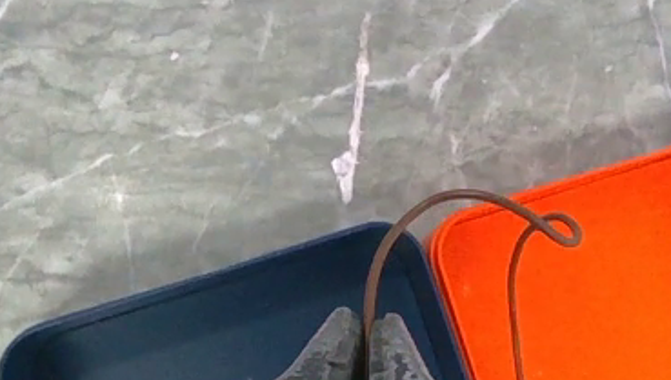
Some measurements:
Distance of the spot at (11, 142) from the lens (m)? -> 0.398
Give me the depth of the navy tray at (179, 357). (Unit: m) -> 0.378
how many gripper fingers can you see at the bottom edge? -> there are two gripper fingers.
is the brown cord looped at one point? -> yes, it makes a small loop toward the right.
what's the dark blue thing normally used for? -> it's a tray, normally used for holding or carrying things.
